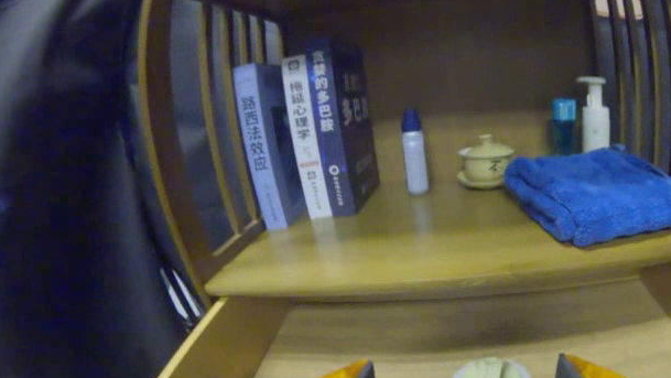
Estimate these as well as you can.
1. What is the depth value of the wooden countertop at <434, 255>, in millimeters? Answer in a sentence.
In camera coordinates, the wooden countertop at <434, 255> has a depth of 328 mm.
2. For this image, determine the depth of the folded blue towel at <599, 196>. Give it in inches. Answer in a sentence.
From the viewpoint of this photo, the folded blue towel at <599, 196> is 10.4 in away.
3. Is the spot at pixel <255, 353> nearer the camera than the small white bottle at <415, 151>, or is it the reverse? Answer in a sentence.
Checking the spot at pixel <255, 353> against the small white bottle at <415, 151>, the one with less depth is the spot at pixel <255, 353>.
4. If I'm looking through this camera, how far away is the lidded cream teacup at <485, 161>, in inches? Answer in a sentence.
From the viewpoint of this photo, the lidded cream teacup at <485, 161> is 18.3 in away.
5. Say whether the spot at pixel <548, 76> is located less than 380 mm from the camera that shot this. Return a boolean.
False
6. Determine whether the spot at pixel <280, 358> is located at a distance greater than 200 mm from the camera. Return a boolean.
True
